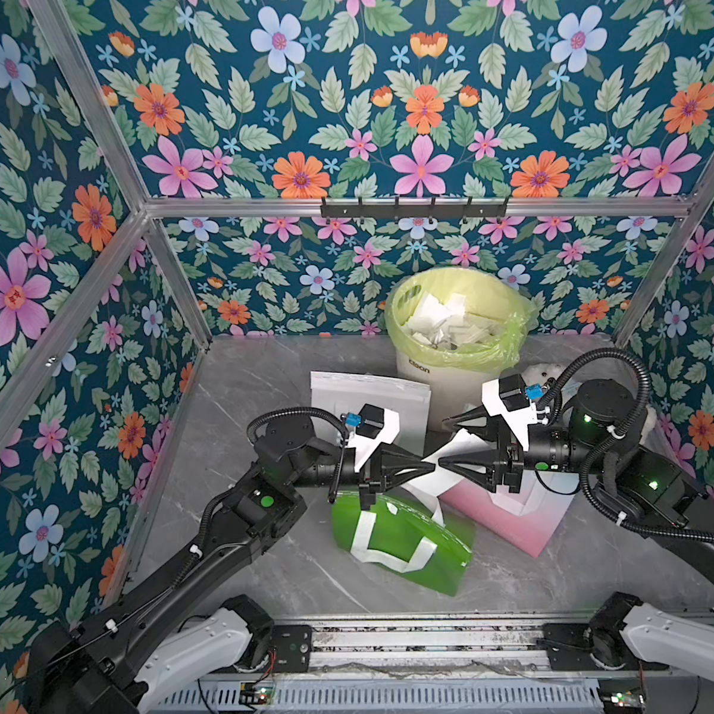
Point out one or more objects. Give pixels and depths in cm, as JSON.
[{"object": "aluminium base rail", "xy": [401, 647], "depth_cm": 76.3}, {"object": "shredded paper scraps in bin", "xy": [448, 323], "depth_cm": 101.8}]
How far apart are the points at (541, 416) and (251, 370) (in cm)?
84.4
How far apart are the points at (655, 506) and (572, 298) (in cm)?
81.4
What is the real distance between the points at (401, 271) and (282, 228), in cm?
30.3
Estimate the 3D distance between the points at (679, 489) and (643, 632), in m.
0.275
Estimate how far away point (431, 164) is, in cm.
89.0
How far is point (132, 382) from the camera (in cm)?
95.6
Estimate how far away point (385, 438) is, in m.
0.527
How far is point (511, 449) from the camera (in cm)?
51.2
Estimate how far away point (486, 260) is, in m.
1.084
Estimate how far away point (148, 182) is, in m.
0.920
